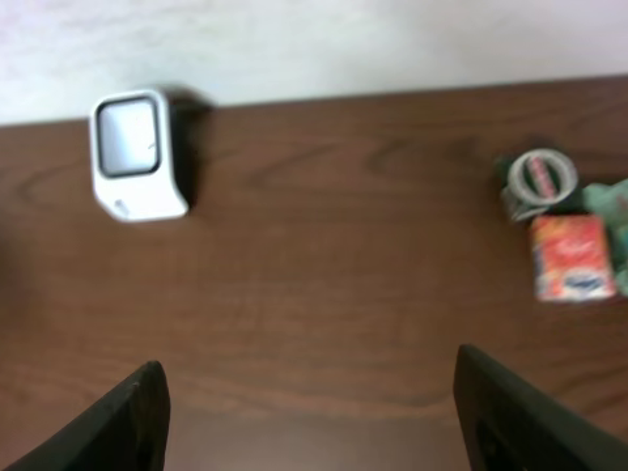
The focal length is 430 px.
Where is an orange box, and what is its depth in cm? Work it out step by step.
Location: (571, 255)
Edge pixels: (569, 215), (576, 301)
Size in the image = sqrt((576 - 569)**2 + (301 - 215)**2) = 86 px
Physical size ~ 7.7 cm
Depth = focal length * physical size / size in the image = 430 * 7.7 / 86 = 38.5 cm
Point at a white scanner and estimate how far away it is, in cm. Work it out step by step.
Location: (139, 156)
Edge pixels: (121, 92), (144, 220)
Size in the image = sqrt((144 - 121)**2 + (220 - 92)**2) = 130 px
Physical size ~ 13.7 cm
Depth = focal length * physical size / size in the image = 430 * 13.7 / 130 = 45.3 cm
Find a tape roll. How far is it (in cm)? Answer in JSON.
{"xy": [543, 177], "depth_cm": 40.0}
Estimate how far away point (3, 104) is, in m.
0.544
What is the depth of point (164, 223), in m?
0.488
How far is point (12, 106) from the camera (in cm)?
54.9
